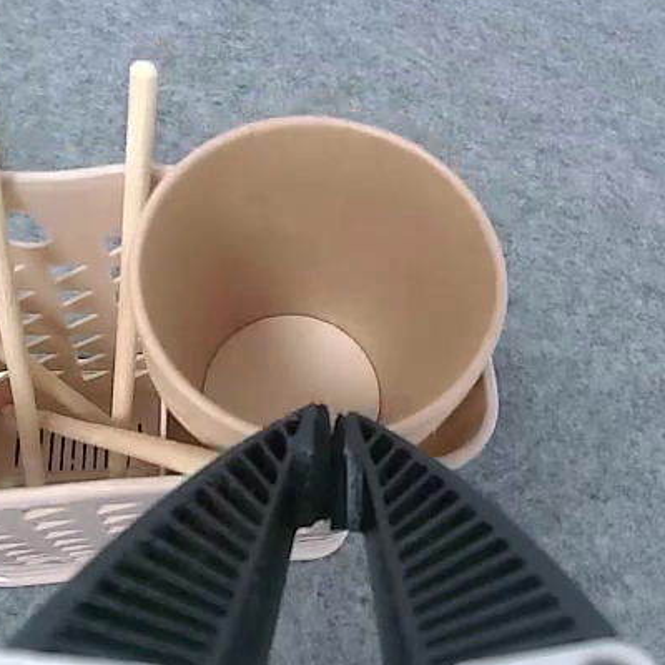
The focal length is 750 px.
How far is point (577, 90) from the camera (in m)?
0.443
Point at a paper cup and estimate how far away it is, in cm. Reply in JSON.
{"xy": [315, 261], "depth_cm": 20.7}
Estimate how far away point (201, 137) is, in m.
0.375
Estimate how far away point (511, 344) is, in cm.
36.4
